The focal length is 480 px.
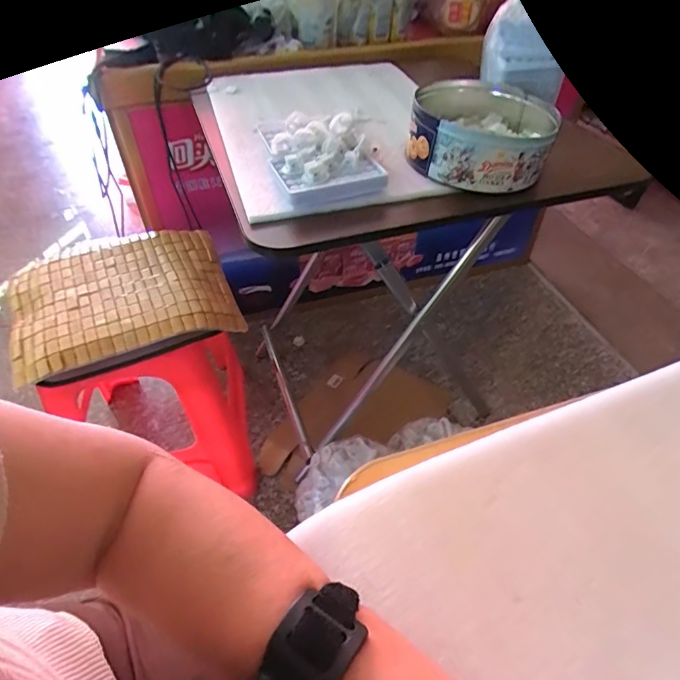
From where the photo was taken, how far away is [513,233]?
61.16 inches

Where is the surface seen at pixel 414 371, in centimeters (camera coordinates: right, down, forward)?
(20.1, 8.5, 130.0)

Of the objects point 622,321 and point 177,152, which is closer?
point 177,152

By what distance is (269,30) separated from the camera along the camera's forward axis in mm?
1044

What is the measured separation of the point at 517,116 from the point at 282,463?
85.9cm

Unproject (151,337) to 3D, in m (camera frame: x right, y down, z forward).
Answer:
(-0.305, -0.005, 0.777)

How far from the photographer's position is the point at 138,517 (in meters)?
0.252

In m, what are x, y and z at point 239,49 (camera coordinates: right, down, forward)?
(-0.216, -0.628, 1.040)

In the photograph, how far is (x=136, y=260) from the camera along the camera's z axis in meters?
0.879

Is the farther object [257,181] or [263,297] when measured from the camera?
[263,297]

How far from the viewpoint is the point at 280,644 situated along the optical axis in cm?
21.5

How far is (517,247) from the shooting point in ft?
5.250

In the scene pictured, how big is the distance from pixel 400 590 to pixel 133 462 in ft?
0.537

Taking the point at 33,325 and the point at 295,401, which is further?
the point at 295,401

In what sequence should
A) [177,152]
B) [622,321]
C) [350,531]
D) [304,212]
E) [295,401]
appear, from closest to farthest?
[350,531] < [304,212] < [177,152] < [295,401] < [622,321]

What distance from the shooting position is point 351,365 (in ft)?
4.324

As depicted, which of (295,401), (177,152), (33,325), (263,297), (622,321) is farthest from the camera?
(622,321)

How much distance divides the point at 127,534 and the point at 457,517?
0.184 meters

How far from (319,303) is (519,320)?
0.610 metres

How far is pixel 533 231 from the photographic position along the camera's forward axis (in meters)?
1.622

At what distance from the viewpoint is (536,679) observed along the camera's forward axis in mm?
236

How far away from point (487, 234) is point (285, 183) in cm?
34.8

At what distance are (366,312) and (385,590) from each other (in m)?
1.211
